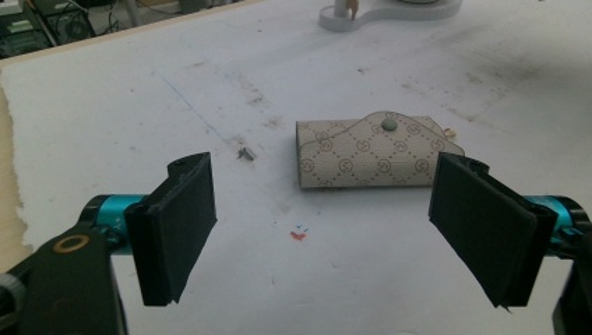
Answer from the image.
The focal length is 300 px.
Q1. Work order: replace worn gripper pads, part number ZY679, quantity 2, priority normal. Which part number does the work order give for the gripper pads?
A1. ZY679

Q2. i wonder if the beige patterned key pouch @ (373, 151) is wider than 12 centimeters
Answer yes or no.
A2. No

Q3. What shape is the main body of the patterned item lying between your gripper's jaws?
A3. Roughly rectangular

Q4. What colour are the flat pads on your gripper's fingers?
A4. The flat pads are black.

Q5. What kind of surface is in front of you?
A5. It is a white tabletop with dark smudges and scuff marks.

